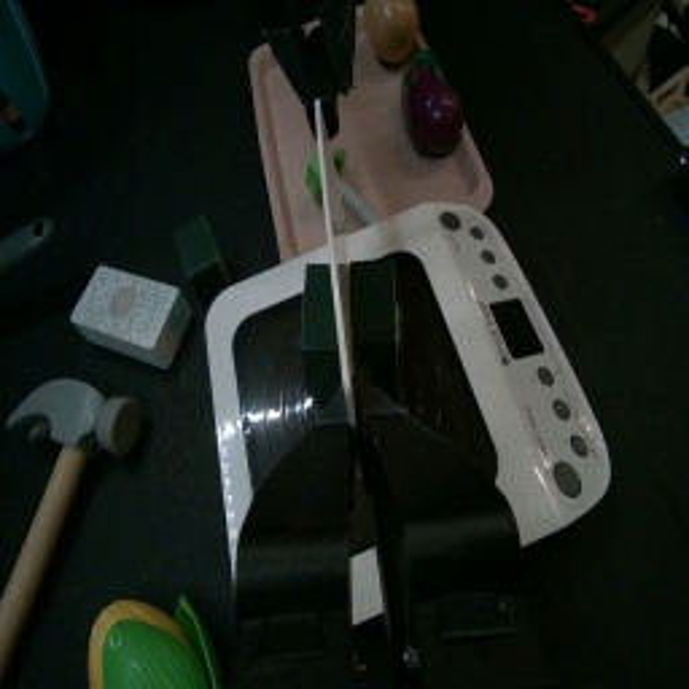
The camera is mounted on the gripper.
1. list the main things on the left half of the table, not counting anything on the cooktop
claw hammer, speckled white block, dark green block, toy corn
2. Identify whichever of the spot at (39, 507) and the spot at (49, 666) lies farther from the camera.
The spot at (39, 507) is further away.
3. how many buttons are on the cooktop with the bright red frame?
The cooktop's frame is white, not bright red.
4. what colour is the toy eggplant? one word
purple
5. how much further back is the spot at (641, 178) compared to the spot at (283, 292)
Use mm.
by 49 millimeters
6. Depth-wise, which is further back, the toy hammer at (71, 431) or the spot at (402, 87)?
The spot at (402, 87), I'd say.
